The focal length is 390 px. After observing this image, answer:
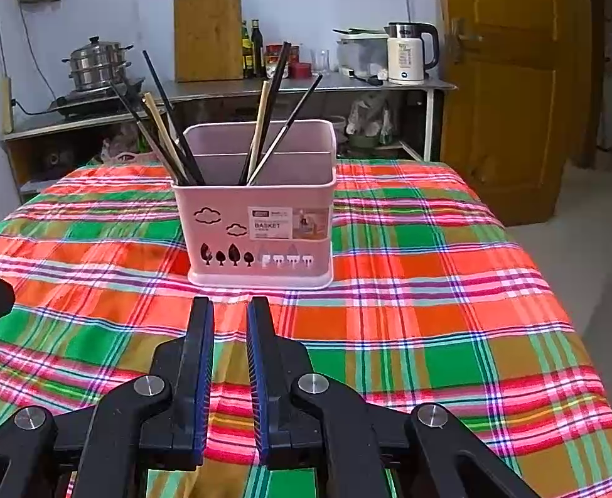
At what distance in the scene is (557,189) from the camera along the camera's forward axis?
1.832m

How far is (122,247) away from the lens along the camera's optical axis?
0.424 m

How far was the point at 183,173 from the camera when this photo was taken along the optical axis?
342mm

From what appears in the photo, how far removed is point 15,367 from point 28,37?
1.737 metres

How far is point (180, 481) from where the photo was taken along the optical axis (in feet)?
0.676

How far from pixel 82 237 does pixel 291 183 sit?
0.292m

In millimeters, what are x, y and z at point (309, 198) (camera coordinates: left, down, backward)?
(-4, -43, -329)

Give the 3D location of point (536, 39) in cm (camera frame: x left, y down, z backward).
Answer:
(-114.5, -90.7, -137.6)

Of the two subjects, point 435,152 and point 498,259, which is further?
point 435,152

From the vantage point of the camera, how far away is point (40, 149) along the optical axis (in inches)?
54.18

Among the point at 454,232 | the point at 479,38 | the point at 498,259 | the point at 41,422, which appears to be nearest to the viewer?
the point at 41,422

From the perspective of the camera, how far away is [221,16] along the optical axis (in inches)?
57.26

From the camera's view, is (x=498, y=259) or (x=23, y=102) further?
(x=23, y=102)

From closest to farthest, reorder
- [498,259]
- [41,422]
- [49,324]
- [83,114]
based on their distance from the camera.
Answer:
[41,422], [49,324], [498,259], [83,114]

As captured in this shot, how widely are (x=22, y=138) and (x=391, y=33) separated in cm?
152.9

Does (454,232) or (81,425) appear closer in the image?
(81,425)

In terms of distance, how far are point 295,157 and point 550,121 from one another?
6.128 ft

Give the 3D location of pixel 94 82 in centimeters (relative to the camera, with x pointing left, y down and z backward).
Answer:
(82.9, -66.7, -127.4)

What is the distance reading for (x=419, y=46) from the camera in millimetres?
1264

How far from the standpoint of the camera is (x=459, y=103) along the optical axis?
4.925 ft

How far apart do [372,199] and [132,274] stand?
319 mm

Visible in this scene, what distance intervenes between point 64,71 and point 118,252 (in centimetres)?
169.9

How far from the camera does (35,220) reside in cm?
48.1
